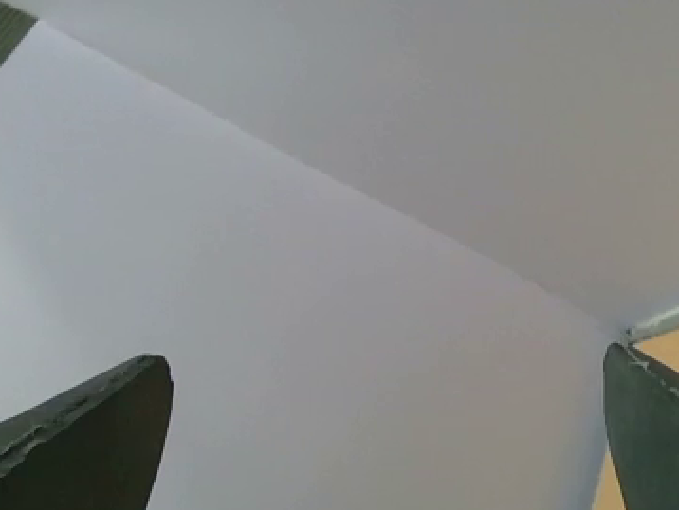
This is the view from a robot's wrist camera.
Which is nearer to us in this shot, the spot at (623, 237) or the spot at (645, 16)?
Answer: The spot at (645, 16) is nearer the lens.
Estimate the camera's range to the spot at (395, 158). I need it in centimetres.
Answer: 95.3 cm from the camera.
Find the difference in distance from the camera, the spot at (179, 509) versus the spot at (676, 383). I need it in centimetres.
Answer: The gap is 73.7 cm.
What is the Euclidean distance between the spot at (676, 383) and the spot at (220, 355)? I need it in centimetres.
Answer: It comes to 83.5 cm.
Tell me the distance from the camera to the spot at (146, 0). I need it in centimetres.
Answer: 87.1 cm.
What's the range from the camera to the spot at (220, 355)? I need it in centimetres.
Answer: It's roughly 91.8 cm from the lens.
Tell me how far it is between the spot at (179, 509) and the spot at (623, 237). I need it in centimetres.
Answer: ~62.0 cm
